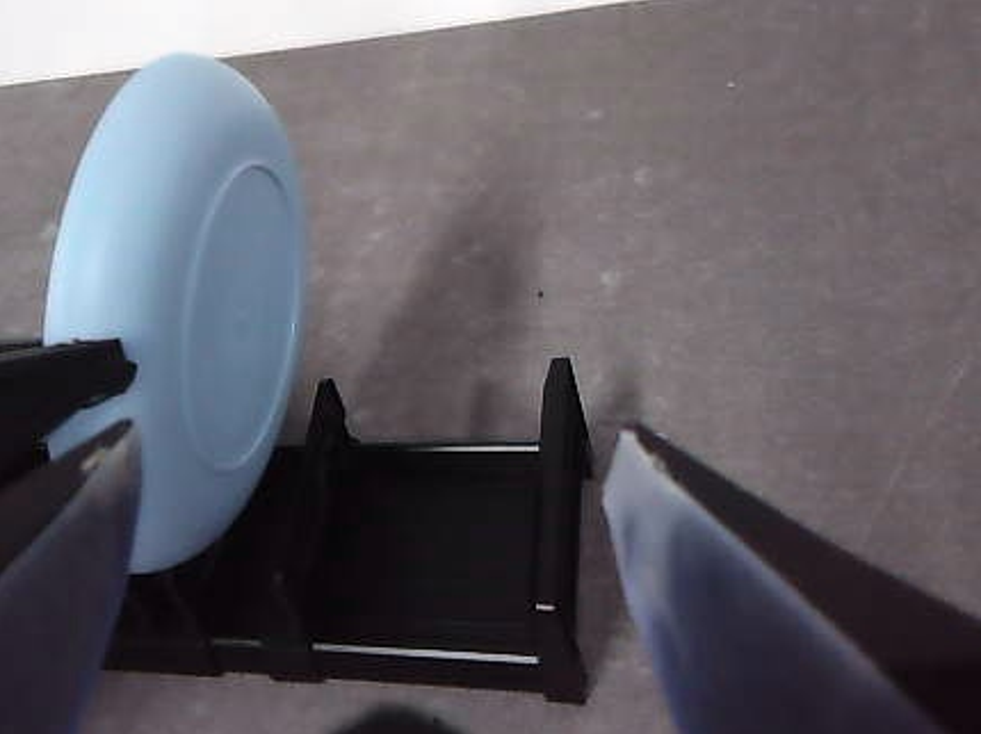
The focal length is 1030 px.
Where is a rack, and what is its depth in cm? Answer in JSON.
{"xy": [430, 559], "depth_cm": 48.0}
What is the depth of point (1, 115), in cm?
90.1
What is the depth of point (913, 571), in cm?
42.3
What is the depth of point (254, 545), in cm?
49.6
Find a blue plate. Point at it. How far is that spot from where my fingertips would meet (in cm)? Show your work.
Where the fingertips would meet: pixel (377, 445), depth ≈ 13.4 cm
Blue plate: pixel (190, 308), depth ≈ 37.0 cm
Forward = object depth − fingertip depth = 37.0 − 13.4 = 23.6 cm
Right of the fingertips ≈ -6.8 cm
Down from the fingertips ≈ -0.4 cm
Straight-line distance = √(forward² + right² + down²) = √(23.6² + (-6.8)² + (-0.4)²) = 24.6 cm
